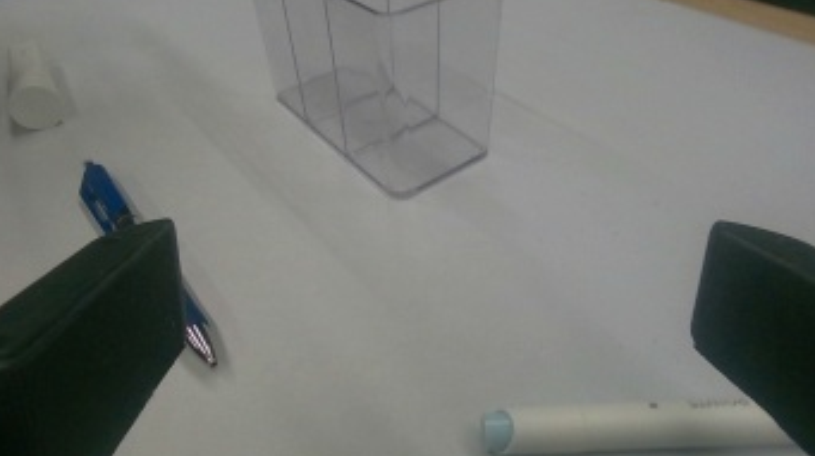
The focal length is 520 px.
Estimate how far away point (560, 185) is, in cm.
23.9
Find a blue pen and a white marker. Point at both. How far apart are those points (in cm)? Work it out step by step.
Blue pen: at (106, 204), depth ≈ 23.6 cm
White marker: at (627, 426), depth ≈ 14.5 cm
Offset across the image ≈ 20.4 cm
Depth offset = 23.6 - 14.5 = 9.1 cm
Straight-line distance = √(offset across the image² + depth offset²) = √(20.4² + 9.1²) = 22.3 cm
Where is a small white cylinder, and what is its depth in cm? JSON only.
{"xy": [39, 89], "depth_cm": 29.3}
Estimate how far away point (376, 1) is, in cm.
22.2
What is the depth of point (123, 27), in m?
0.41
